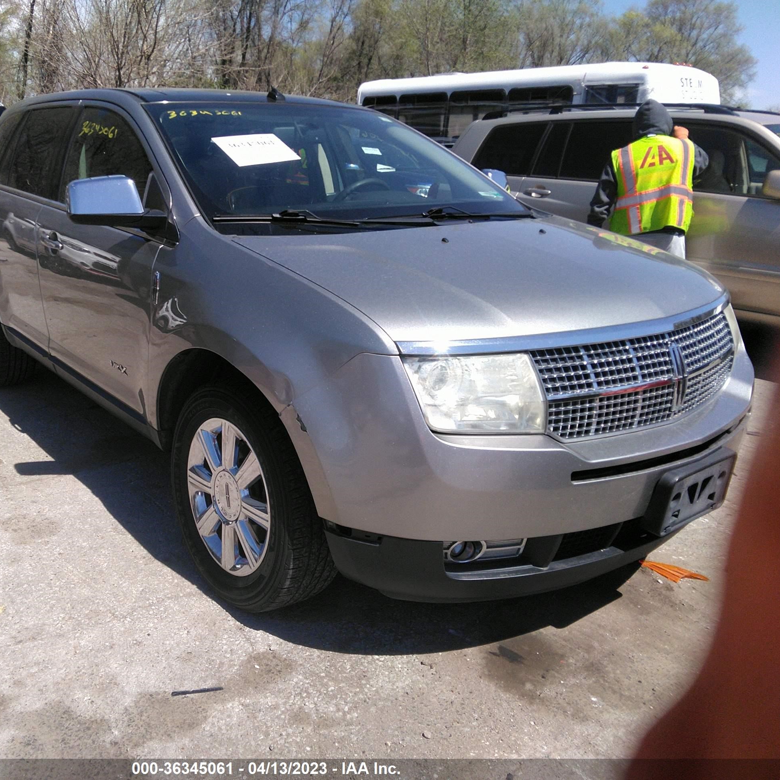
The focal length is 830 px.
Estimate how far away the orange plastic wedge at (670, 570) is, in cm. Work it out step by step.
Opposite edges: (641, 561), (708, 580)
Real size ≈ 27.7 cm
Size in pixels = √((708 − 641)² + (580 − 561)²) = 70 px
Distance from the camera = focal length × real size / size in pixels = 830 × 27.7 / 70 = 328.4 cm
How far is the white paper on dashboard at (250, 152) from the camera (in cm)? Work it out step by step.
Opposite edges: (211, 138), (299, 159)
Real size ≈ 37.8 cm
Size in pixels = √((299 − 211)² + (159 − 138)²) = 90 px
Distance from the camera = focal length × real size / size in pixels = 830 × 37.8 / 90 = 348.6 cm
